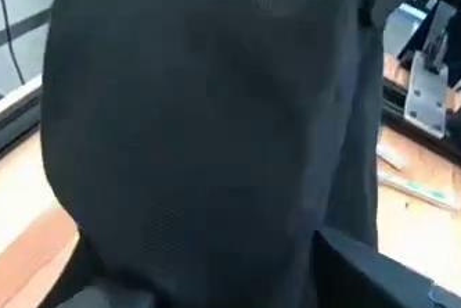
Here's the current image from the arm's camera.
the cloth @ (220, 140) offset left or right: 0.008 meters left
